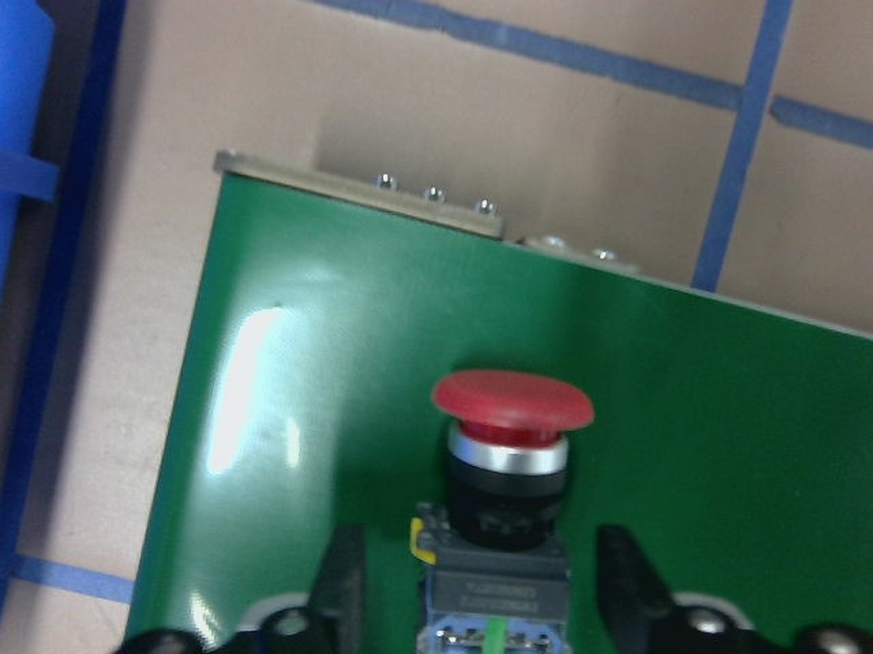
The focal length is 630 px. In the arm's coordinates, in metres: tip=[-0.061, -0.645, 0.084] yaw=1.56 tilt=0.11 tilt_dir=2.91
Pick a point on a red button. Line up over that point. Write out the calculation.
Red button: at (505, 408)
Where the gripper would land: (489, 556)
Error right in the picture ≈ 0.005 m
Error up in the picture ≈ 0.037 m
Picture right, in the arm's axes = (cos(yaw), sin(yaw)) = (cos(1.56), sin(1.56)) = (0.011, 1.000)
Picture up, in the arm's axes = (-sin(yaw), cos(yaw)) = (-1.000, 0.011)
Move = error right × picture right + error up × picture up = 0.005 × (0.011, 1.000) + 0.037 × (-1.000, 0.011) = (-0.037, 0.005) m
Target = tip + move = (-0.061, -0.645) + (-0.037, 0.005) = (-0.098, -0.640) m
Distance to move = √((-0.037)² + 0.005²) = 0.037 m
Lined up before moving (within 0.02 m)? 0.037 ≥ 0.02, so no
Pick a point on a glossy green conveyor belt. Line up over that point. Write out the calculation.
Glossy green conveyor belt: at (726, 448)
Where the gripper would land: (489, 556)
Error right in the picture ≈ 0.071 m
Error up in the picture ≈ 0.021 m
Picture right, in the arm's axes = (cos(yaw), sin(yaw)) = (cos(1.56), sin(1.56)) = (0.011, 1.000)
Picture up, in the arm's axes = (-sin(yaw), cos(yaw)) = (-1.000, 0.011)
Move = error right × picture right + error up × picture up = 0.071 × (0.011, 1.000) + 0.021 × (-1.000, 0.011) = (-0.020, 0.071) m
Target = tip + move = (-0.061, -0.645) + (-0.020, 0.071) = (-0.081, -0.574) m
Distance to move = √((-0.020)² + 0.071²) = 0.074 m
Lined up before moving (within 0.02 m)? 0.074 ≥ 0.02, so no
